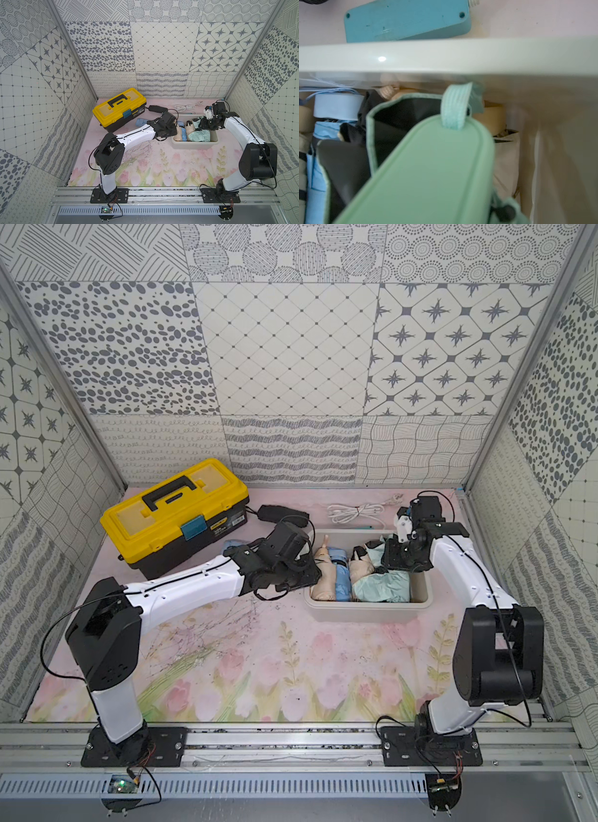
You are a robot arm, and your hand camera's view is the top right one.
From the wrist cam's point of view, where is the teal power strip @ (406, 10) relative to the gripper's aim, horizontally and vertically (mm)? Return JSON. Positive means left and up.
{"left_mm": 52, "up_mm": 105}

How far must the jaws travel forward to reach the level of the teal power strip @ (406, 10) (mm)? Return JSON.
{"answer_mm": 152}

